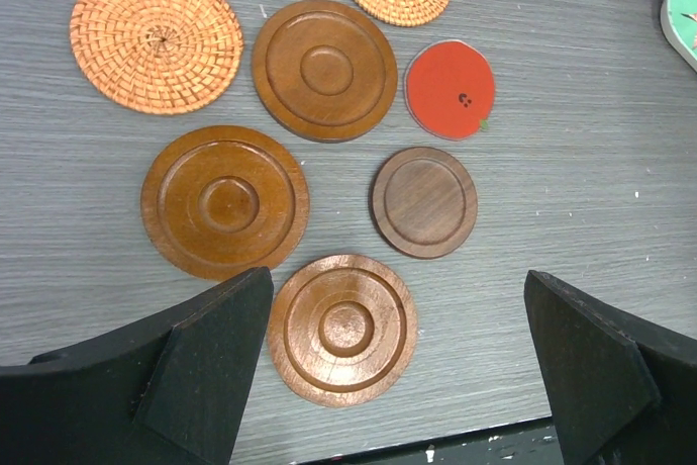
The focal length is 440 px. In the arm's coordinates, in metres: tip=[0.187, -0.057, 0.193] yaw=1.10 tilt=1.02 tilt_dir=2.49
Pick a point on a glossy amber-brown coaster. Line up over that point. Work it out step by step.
Glossy amber-brown coaster: pixel (343, 313)
Going straight down, the gripper lands at: (329, 276)
Error right in the image ≈ 0.011 m
Error up in the image ≈ -0.027 m
Image right, in the arm's axes = (cos(yaw), sin(yaw)) = (cos(1.10), sin(1.10)) = (0.454, 0.891)
Image up, in the arm's axes = (-sin(yaw), cos(yaw)) = (-0.891, 0.454)
Move = error right × image right + error up × image up = 0.011 × (0.454, 0.891) + (-0.027) × (-0.891, 0.454) = (0.029, -0.002) m
New position = tip + move = (0.187, -0.057) + (0.029, -0.002) = (0.216, -0.059) m
Distance to move = √(0.029² + (-0.002)²) = 0.029 m
Lined up before the move (within 0.02 m)? 0.029 ≥ 0.02, so no
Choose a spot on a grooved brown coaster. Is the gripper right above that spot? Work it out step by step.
Grooved brown coaster: pixel (323, 63)
Going straight down, the gripper lands at: (329, 276)
Error right in the image ≈ -0.008 m
Error up in the image ≈ 0.162 m
Image right, in the arm's axes = (cos(yaw), sin(yaw)) = (cos(1.10), sin(1.10)) = (0.454, 0.891)
Image up, in the arm's axes = (-sin(yaw), cos(yaw)) = (-0.891, 0.454)
Move = error right × image right + error up × image up = -0.008 × (0.454, 0.891) + 0.162 × (-0.891, 0.454) = (-0.148, 0.066) m
New position = tip + move = (0.187, -0.057) + (-0.148, 0.066) = (0.039, 0.009) m
Distance to move = √((-0.148)² + 0.066²) = 0.162 m
Lined up (within 0.02 m)? 0.162 ≥ 0.02, so no
